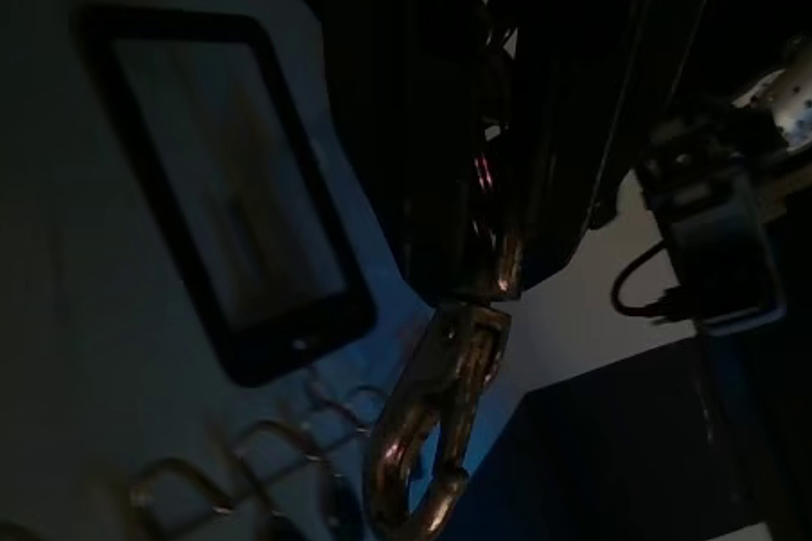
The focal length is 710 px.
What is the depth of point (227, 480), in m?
0.173
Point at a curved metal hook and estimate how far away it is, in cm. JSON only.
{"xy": [455, 362], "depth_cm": 9.6}
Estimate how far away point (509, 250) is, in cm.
8.7
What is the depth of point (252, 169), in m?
0.240
